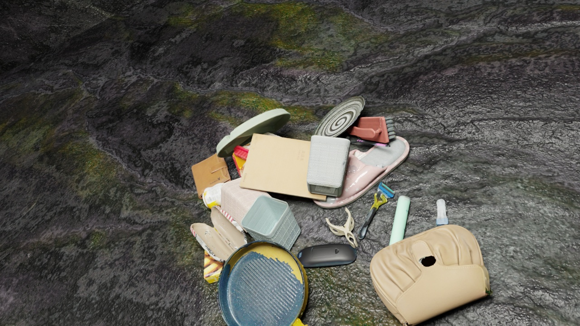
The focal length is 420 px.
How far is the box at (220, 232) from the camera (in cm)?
97.4
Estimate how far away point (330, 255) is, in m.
0.90
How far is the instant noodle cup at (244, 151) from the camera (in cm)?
112.1
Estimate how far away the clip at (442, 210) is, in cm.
87.7
